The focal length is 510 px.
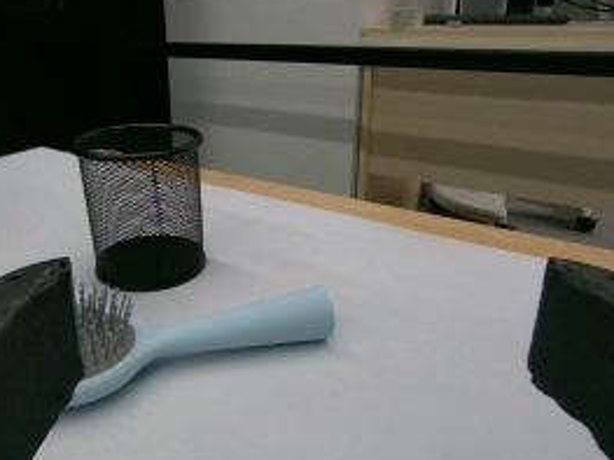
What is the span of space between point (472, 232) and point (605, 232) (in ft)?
5.91

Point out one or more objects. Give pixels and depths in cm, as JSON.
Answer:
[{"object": "cup", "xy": [141, 208], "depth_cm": 31.9}, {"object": "brush", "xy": [215, 332], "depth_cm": 27.4}]

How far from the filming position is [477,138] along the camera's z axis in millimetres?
1439

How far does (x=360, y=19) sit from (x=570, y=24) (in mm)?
547

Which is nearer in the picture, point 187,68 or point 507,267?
point 507,267

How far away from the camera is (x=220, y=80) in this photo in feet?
5.71

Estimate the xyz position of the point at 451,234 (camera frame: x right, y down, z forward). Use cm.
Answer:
(13.5, 0.5, 49.2)

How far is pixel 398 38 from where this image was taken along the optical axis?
1.39m

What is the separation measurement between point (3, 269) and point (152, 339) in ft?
0.60

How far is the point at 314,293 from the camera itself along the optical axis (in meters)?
0.29

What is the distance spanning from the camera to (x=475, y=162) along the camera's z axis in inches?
57.72

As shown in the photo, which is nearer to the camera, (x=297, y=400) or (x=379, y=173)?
(x=297, y=400)

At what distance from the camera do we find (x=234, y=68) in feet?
5.56

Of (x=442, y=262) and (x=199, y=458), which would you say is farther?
(x=442, y=262)

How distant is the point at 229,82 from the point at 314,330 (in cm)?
156.2

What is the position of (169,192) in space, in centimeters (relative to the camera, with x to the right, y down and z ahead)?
(-9.0, -2.4, 32.5)

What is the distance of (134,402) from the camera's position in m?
0.24

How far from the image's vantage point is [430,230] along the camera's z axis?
19.77 inches
